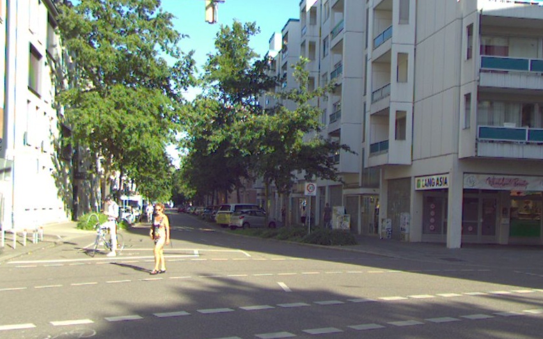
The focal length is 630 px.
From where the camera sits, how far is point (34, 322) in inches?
297

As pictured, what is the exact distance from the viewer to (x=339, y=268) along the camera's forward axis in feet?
48.6

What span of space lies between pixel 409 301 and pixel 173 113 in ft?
116

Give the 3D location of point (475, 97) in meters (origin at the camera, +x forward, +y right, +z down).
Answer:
(28.30, 8.91, -3.00)

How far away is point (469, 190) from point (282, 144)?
995 centimetres

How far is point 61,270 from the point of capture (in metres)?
13.5

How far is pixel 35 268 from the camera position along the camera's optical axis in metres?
13.9

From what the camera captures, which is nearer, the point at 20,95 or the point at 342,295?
the point at 342,295

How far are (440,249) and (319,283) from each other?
13859 mm

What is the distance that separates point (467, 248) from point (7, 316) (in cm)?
1994

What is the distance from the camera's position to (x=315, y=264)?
52.2ft

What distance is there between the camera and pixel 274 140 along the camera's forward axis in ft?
114

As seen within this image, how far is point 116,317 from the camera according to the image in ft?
26.0

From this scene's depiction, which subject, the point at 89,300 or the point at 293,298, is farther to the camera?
the point at 293,298

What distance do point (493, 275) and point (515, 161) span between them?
14.9 meters

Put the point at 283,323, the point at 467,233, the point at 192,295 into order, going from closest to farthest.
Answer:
1. the point at 283,323
2. the point at 192,295
3. the point at 467,233

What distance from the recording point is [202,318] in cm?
786

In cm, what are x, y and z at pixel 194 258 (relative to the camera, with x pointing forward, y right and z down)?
(1678, -209, 230)

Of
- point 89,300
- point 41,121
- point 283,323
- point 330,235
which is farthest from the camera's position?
point 41,121

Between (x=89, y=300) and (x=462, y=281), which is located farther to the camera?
(x=462, y=281)

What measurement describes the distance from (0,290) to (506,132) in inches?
861

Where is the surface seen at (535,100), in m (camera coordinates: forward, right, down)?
(28.38, 11.52, -2.88)

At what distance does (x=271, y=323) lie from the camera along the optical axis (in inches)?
298
